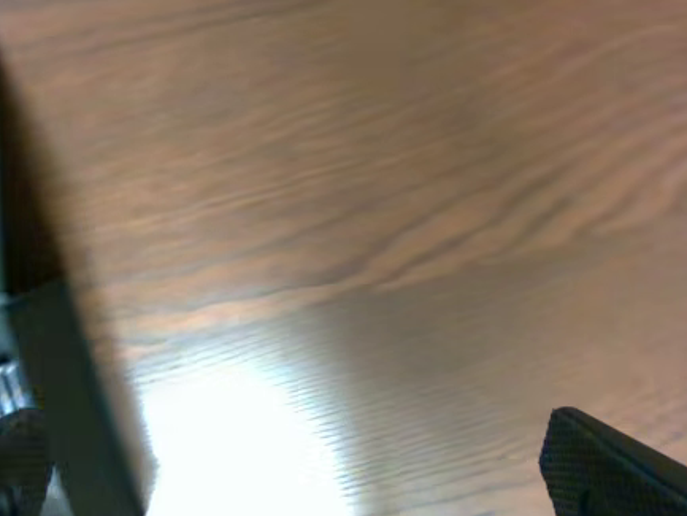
Question: Kindly provide the distance between the point at (307, 161) and the point at (605, 277).
[A] 21.9 cm [B] 10.3 cm [C] 46.6 cm
Answer: [A]

Question: Taking 60 cm as the threshold, is the point at (605, 277) beyond it from the camera?
[A] Yes [B] No
Answer: [B]

Question: Quick sanity check: the point at (379, 83) more than 20 cm out from the camera?
[A] No [B] Yes
Answer: [B]

Question: Could you work out the distance between the point at (379, 83) and the point at (341, 226)?
[A] 4.6 cm [B] 9.5 cm [C] 19.5 cm
Answer: [B]

Question: What's the depth to the point at (341, 226)?
[A] 70.5 cm [B] 34.3 cm
Answer: [B]

Question: How far away from the viewer does the point at (24, 170) sit?
[A] 50.7 cm [B] 31.2 cm [C] 82.5 cm
Answer: [B]

